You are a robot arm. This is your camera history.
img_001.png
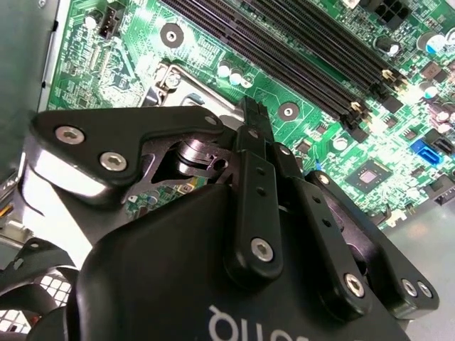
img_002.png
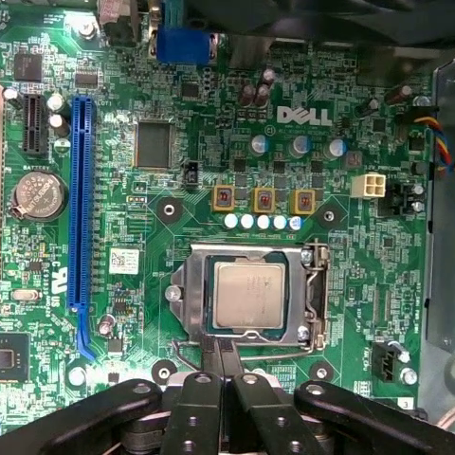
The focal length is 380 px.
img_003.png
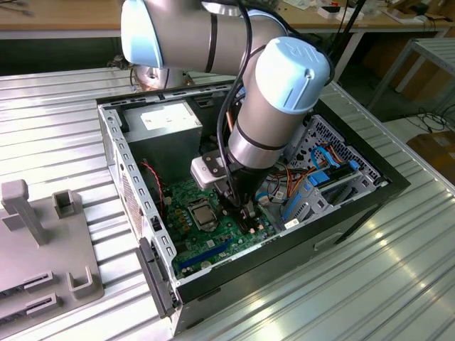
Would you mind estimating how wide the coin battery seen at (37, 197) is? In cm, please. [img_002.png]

2.3

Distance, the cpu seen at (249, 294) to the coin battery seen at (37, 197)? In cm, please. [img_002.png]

10.2

